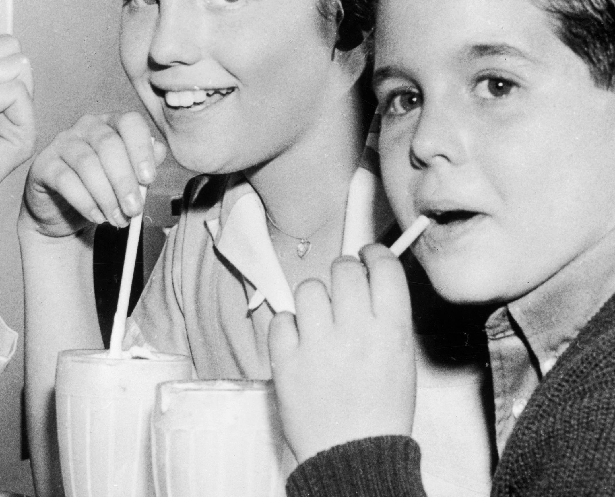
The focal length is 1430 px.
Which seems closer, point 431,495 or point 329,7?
point 431,495

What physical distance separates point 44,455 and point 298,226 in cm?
44

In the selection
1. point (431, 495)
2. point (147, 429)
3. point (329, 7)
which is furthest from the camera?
point (329, 7)

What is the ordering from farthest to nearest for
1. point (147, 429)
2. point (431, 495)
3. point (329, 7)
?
1. point (329, 7)
2. point (431, 495)
3. point (147, 429)

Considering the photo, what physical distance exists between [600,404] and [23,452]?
2.09m

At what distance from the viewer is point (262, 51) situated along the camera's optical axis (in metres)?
1.61

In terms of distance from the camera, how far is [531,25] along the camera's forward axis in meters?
1.19

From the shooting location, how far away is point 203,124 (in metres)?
1.62

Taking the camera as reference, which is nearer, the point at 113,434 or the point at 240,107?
the point at 113,434

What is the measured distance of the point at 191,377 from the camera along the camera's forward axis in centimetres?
116

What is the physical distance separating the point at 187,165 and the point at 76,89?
1.39 m

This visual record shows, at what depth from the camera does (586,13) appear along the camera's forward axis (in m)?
1.20

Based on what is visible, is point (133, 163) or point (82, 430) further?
point (133, 163)

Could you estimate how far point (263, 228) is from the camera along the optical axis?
175 cm

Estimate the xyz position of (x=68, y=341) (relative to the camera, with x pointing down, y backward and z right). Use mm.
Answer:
(106, -1624, -272)

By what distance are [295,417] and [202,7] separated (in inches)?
28.4

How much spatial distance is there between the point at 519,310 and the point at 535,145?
0.14 metres

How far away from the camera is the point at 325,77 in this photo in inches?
67.9

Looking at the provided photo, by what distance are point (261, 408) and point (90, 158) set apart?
1.79 feet

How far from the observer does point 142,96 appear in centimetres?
167

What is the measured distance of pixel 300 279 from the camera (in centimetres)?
173

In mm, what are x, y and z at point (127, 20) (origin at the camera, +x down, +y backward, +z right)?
(-269, -1673, -213)

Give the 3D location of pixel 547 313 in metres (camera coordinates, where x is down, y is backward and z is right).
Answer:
(0.05, -1.21, 0.20)
